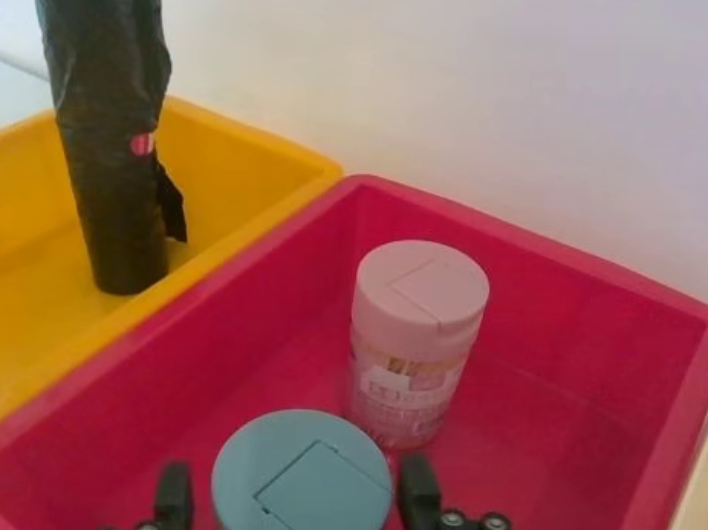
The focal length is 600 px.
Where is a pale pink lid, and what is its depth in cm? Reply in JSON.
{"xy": [418, 290], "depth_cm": 21.7}
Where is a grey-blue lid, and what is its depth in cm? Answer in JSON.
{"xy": [302, 500], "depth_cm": 15.5}
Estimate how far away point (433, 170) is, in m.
0.348
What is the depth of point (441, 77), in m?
0.318
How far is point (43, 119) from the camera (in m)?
0.332
